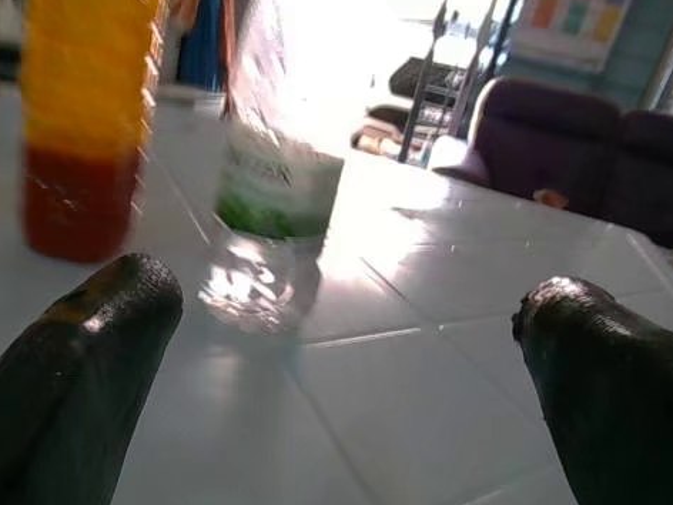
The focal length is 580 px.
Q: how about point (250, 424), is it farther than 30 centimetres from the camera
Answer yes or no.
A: no
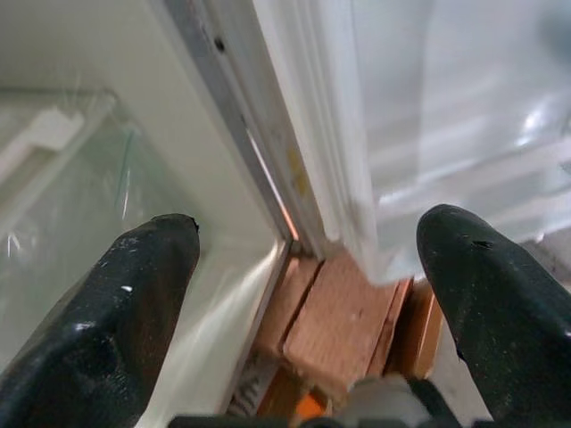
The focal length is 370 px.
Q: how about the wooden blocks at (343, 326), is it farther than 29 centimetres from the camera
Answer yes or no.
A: yes
